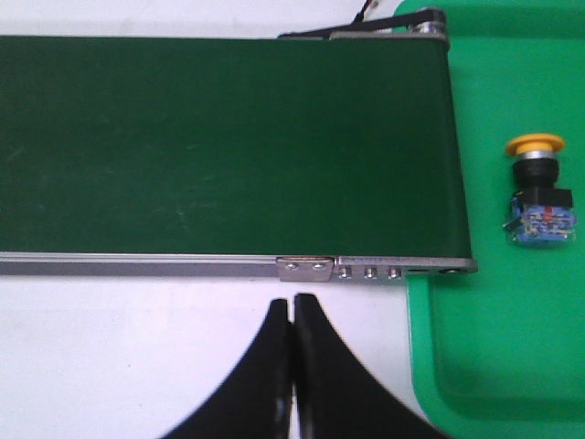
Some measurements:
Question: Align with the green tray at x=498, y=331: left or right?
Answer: It's right for the green tray at x=498, y=331.

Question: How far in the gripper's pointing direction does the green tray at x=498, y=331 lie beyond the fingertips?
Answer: Looks like 158mm.

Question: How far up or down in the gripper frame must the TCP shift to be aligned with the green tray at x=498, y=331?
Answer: The gripper should go 112mm down.

